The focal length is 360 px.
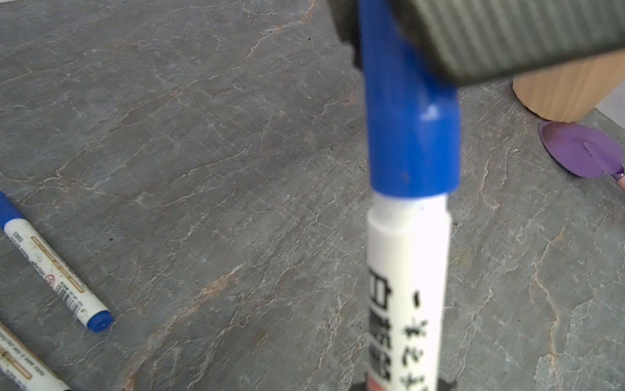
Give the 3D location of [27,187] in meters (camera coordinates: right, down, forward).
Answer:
(-0.215, -0.005, 0.338)

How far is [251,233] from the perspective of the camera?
1.039ft

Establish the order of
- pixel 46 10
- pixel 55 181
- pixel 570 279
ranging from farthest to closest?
pixel 46 10, pixel 55 181, pixel 570 279

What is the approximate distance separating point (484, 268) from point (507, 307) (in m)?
0.04

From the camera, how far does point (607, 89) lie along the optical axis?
1.167ft

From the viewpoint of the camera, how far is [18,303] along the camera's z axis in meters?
0.29

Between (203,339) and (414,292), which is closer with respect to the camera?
(414,292)

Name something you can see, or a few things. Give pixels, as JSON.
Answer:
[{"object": "blue plastic cap", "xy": [406, 108]}]

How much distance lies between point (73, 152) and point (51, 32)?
0.17 meters

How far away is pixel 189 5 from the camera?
498 millimetres

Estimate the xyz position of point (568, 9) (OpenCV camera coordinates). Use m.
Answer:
(0.028, -0.019, 0.035)

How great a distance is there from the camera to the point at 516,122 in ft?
1.35

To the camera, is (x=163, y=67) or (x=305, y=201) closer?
(x=305, y=201)

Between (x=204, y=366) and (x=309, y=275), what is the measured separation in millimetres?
90

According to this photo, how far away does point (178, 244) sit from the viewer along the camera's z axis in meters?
0.31

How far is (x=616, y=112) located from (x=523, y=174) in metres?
0.25

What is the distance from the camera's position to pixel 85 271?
0.30m

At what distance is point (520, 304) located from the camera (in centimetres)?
28.0
